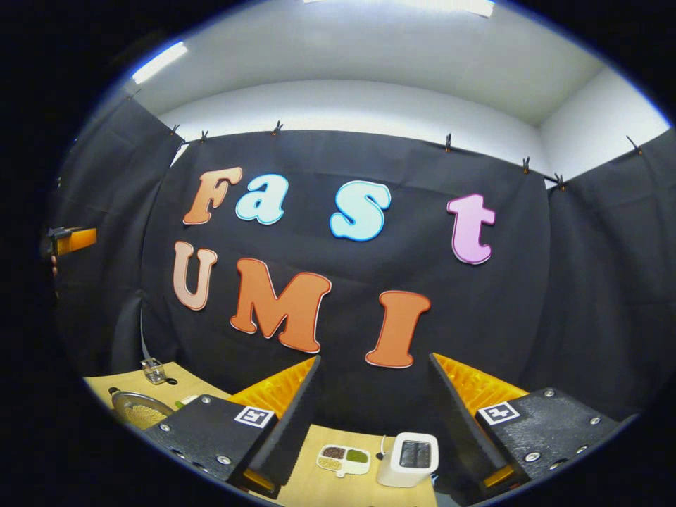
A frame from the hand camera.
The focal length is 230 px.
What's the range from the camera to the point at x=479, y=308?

Depth: 608 millimetres.

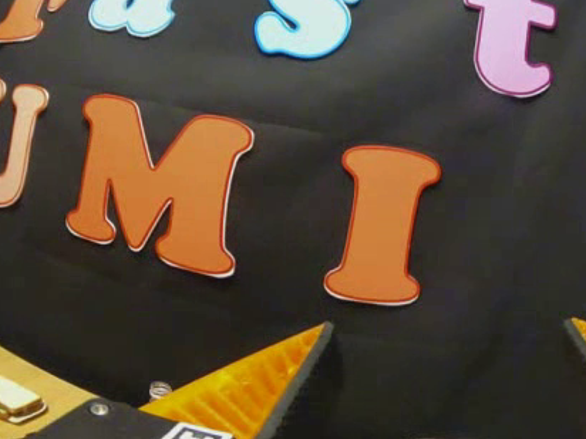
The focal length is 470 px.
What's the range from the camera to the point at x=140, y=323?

Depth: 862 millimetres.

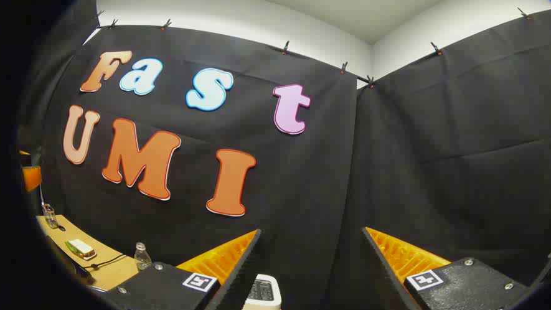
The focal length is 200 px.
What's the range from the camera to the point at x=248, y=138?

Depth: 820 millimetres.

